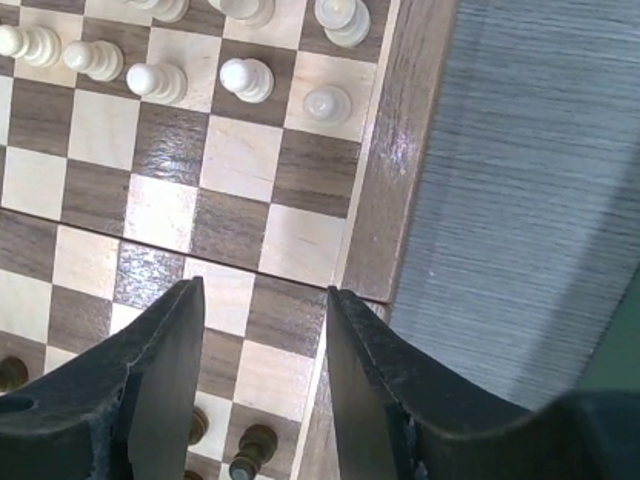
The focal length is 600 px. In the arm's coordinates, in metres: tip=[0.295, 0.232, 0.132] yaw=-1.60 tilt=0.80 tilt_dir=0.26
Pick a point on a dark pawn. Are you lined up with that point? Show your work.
Dark pawn: pixel (259, 443)
Spot straight below the gripper: (329, 249)
Gap right in the image: about -0.027 m
Gap up in the image: about -0.082 m
Image right, in the arm's axes = (cos(yaw), sin(yaw)) = (cos(-1.60), sin(-1.60)) = (-0.029, -1.000)
Image up, in the arm's axes = (-sin(yaw), cos(yaw)) = (1.000, -0.029)
Move = gap right * image right + gap up * image up = -0.027 * (-0.029, -1.000) + (-0.082) * (1.000, -0.029) = (-0.081, 0.029) m
Target = tip + move = (0.295, 0.232) + (-0.081, 0.029) = (0.214, 0.261) m
Distance to move = sqrt((-0.081)^2 + 0.029^2) = 0.086 m
Lined up (within 0.02 m)? 0.086 >= 0.02, so no
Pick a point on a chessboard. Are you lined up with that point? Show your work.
Chessboard: pixel (71, 194)
Spot straight below the gripper: (329, 249)
Gap right in the image: about -0.113 m
Gap up in the image: about 0.018 m
Image right, in the arm's axes = (cos(yaw), sin(yaw)) = (cos(-1.60), sin(-1.60)) = (-0.029, -1.000)
Image up, in the arm's axes = (-sin(yaw), cos(yaw)) = (1.000, -0.029)
Move = gap right * image right + gap up * image up = -0.113 * (-0.029, -1.000) + 0.018 * (1.000, -0.029) = (0.021, 0.112) m
Target = tip + move = (0.295, 0.232) + (0.021, 0.112) = (0.316, 0.344) m
Distance to move = sqrt(0.021^2 + 0.112^2) = 0.114 m
Lined up (within 0.02 m)? 0.114 >= 0.02, so no
